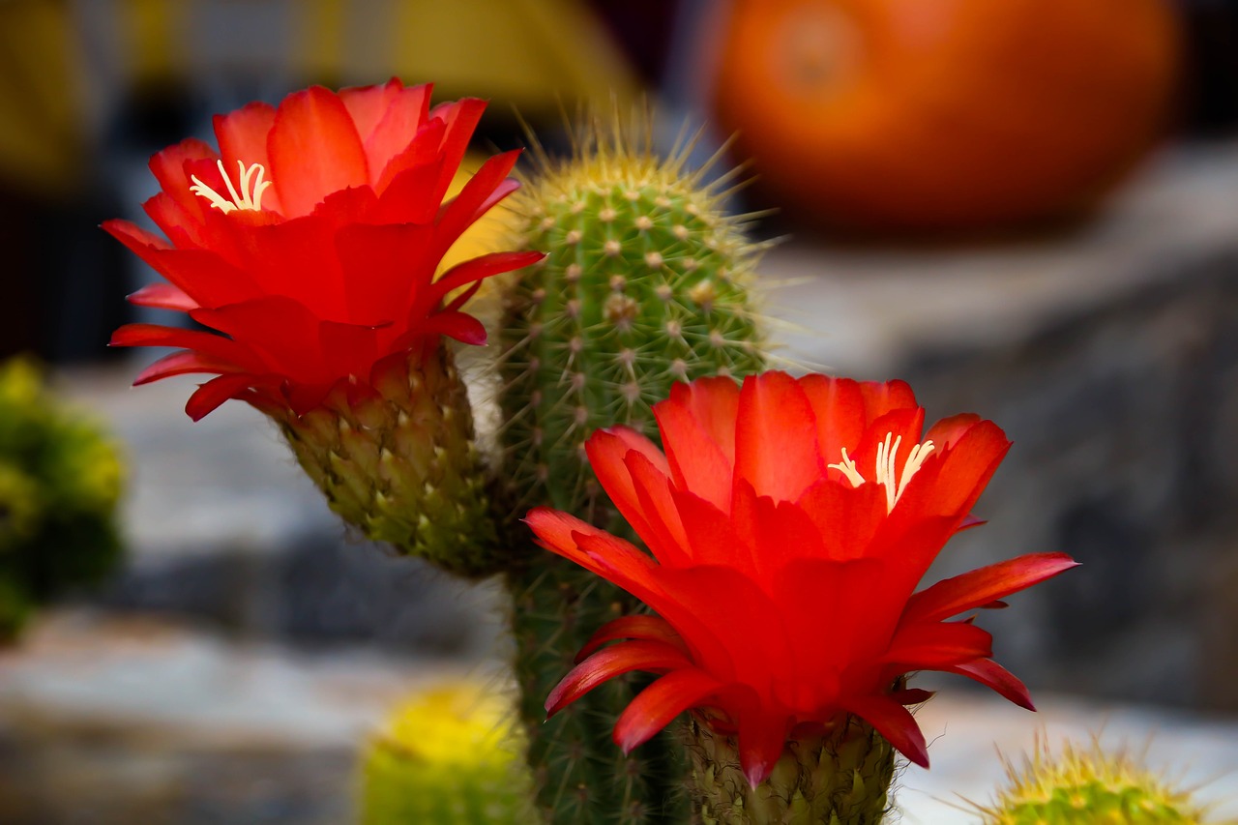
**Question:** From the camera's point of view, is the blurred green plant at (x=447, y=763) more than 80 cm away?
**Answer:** no

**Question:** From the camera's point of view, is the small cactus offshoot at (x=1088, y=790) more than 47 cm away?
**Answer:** no

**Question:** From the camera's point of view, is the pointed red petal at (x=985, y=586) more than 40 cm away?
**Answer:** no

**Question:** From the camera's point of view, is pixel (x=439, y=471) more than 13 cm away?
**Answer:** yes

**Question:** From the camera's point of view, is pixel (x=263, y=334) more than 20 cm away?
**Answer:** yes

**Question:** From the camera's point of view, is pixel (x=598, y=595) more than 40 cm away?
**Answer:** no

